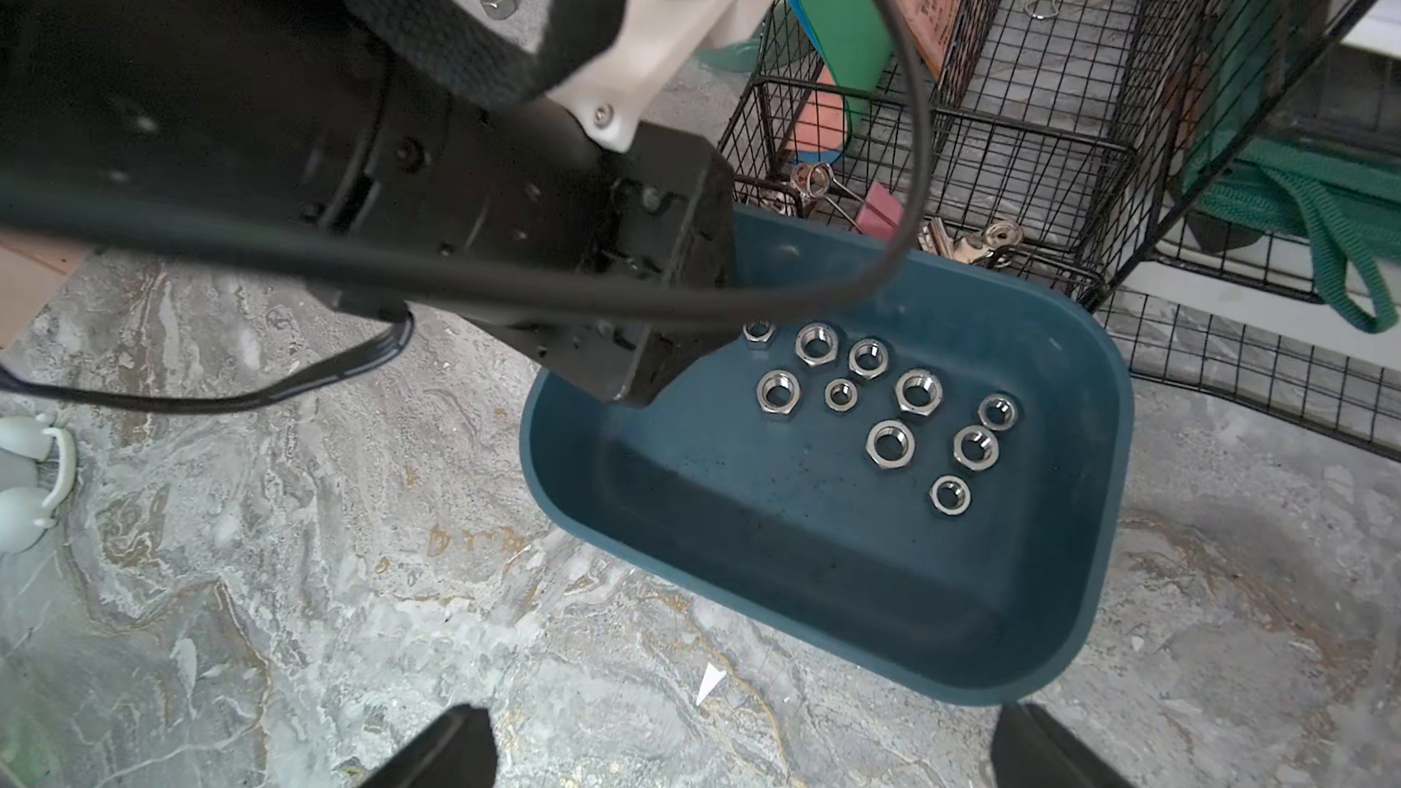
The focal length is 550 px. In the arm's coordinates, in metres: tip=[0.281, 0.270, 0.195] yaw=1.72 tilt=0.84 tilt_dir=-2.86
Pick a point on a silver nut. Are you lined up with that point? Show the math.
Silver nut: pixel (919, 385)
Spot straight below the gripper: (807, 677)
Gap right in the picture ~ 0.064 m
Gap up in the picture ~ 0.135 m
Picture right, in the arm's axes = (cos(yaw), sin(yaw)) = (cos(1.72), sin(1.72)) = (-0.149, 0.989)
Picture up, in the arm's axes = (-sin(yaw), cos(yaw)) = (-0.989, -0.149)
Move = gap right * picture right + gap up * picture up = 0.064 * (-0.149, 0.989) + 0.135 * (-0.989, -0.149) = (-0.143, 0.043) m
New position = tip + move = (0.281, 0.270) + (-0.143, 0.043) = (0.138, 0.313) m
Length of the move = sqrt((-0.143)**2 + 0.043**2) = 0.149 m
Lined up (within 0.02 m)? 0.149 >= 0.02, so no
